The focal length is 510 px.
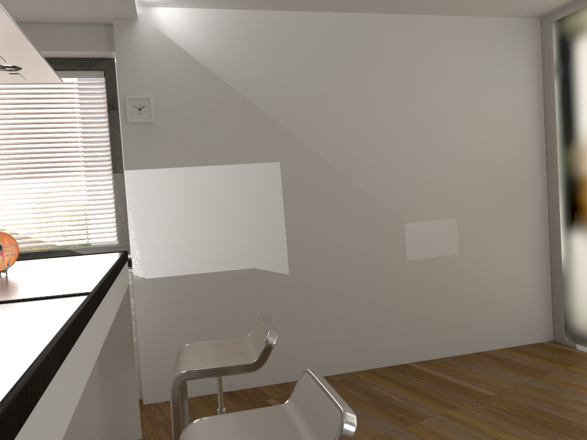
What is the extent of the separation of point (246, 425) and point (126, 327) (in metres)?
1.76

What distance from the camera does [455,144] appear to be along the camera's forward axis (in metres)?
4.11

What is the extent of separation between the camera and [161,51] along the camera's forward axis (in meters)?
3.52

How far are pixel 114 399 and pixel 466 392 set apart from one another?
7.44 ft

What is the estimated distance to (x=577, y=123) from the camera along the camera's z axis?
13.0 ft

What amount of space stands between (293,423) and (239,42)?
291cm

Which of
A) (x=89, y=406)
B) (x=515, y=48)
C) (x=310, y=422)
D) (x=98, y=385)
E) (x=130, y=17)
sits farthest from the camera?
(x=515, y=48)

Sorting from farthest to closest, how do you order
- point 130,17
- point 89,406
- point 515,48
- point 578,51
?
point 515,48, point 578,51, point 130,17, point 89,406

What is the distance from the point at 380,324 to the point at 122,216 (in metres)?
2.14

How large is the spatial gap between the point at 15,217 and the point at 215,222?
1.41 meters

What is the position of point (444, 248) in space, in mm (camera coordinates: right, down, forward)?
(1222, 234, 4113)

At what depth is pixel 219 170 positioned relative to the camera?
3.65m

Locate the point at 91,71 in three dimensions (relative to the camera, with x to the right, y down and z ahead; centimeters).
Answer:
(-146, -108, 368)

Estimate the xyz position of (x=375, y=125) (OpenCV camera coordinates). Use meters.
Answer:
(0.64, -0.73, 3.93)

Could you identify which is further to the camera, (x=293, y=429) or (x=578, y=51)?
(x=578, y=51)

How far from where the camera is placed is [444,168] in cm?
409

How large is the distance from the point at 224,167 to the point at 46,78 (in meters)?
1.54

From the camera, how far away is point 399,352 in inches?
159

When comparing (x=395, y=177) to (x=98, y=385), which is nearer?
(x=98, y=385)

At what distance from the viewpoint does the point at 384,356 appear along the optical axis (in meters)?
4.01

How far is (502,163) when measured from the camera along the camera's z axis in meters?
4.22

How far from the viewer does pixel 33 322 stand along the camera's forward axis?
123 centimetres

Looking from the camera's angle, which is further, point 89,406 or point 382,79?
point 382,79
